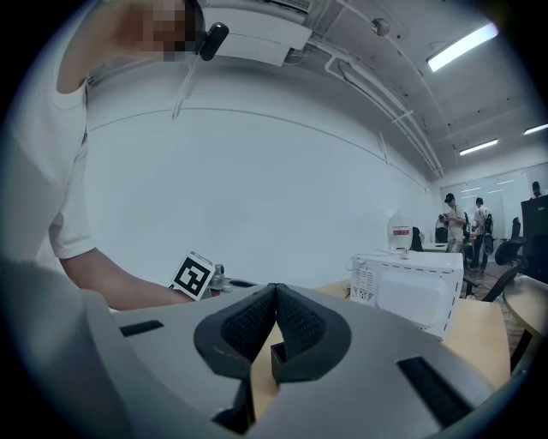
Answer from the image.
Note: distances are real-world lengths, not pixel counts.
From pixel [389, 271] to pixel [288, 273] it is sixty-five centimetres.
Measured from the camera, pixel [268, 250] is eighty-six centimetres away.
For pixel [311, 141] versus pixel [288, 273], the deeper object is pixel [311, 141].
